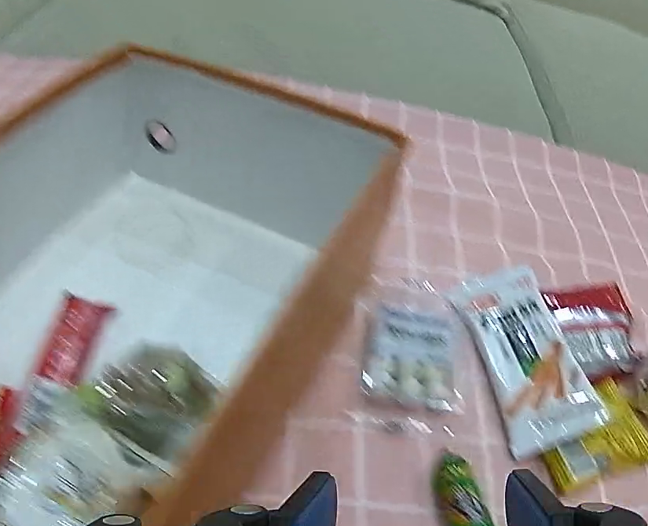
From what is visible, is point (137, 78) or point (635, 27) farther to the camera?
point (635, 27)

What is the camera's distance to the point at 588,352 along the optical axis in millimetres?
362

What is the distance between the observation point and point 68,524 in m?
0.202

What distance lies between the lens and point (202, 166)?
0.409 m

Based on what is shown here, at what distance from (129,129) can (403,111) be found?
0.282m

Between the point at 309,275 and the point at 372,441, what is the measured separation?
126 millimetres

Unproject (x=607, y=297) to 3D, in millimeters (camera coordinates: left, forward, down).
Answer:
(-211, 401, 22)

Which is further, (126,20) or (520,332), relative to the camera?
(126,20)

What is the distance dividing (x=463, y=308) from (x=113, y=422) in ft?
0.797

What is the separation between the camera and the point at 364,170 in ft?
1.158

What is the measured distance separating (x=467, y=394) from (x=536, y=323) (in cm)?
6.7

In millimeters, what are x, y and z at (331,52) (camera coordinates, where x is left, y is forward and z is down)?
(-3, 655, -246)

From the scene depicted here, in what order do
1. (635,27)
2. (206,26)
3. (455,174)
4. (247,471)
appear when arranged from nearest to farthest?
(247,471) < (455,174) < (206,26) < (635,27)

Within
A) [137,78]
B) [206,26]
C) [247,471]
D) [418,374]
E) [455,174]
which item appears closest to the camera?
[247,471]

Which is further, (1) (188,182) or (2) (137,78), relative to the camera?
(1) (188,182)

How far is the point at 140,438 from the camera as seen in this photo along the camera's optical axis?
24.9cm

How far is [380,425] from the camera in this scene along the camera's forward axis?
12.67 inches

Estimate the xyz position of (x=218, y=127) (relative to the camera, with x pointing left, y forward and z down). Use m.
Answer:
(0.072, 0.382, -0.091)

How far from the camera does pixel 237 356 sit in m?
0.342

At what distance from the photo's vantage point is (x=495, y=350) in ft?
1.175

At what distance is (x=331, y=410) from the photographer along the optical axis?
1.065 feet

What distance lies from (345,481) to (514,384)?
0.403ft

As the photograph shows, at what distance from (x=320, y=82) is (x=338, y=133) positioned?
0.281 metres
